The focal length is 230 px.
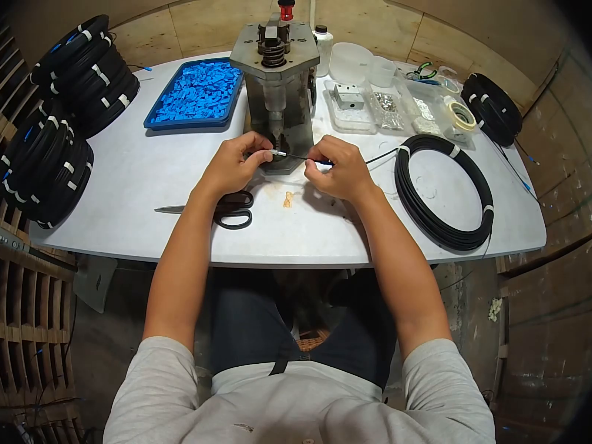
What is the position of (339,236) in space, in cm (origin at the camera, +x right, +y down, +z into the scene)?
(7.6, 2.4, 39.4)

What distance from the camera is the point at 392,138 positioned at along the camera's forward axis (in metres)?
0.505

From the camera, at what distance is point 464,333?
3.127 feet

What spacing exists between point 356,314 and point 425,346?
0.923ft

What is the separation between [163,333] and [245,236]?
21.5 cm

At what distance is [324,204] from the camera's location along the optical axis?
42.3 centimetres

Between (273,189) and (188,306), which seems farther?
(273,189)

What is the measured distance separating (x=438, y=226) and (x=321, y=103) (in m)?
0.411

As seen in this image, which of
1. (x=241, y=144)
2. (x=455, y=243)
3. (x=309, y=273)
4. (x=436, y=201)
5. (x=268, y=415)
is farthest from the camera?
(x=309, y=273)

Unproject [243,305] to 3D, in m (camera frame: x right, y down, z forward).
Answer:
(-0.109, 0.176, 0.450)

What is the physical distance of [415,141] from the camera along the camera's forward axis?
46.8 centimetres

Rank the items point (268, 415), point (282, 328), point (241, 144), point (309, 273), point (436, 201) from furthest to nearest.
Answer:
point (309, 273) > point (282, 328) > point (436, 201) > point (241, 144) > point (268, 415)

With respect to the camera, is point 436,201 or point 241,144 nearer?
point 241,144

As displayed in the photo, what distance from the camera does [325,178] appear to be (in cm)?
36.0

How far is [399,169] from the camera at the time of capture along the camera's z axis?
439 mm

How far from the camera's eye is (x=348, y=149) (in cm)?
33.4

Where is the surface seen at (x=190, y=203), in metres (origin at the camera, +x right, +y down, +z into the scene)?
(-0.164, -0.029, 0.329)

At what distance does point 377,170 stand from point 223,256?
0.357 m

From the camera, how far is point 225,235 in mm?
385

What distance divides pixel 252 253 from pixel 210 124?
1.054 ft

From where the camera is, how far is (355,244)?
1.283 ft

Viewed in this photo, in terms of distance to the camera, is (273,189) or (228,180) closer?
(228,180)

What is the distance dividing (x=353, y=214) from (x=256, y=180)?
0.651ft
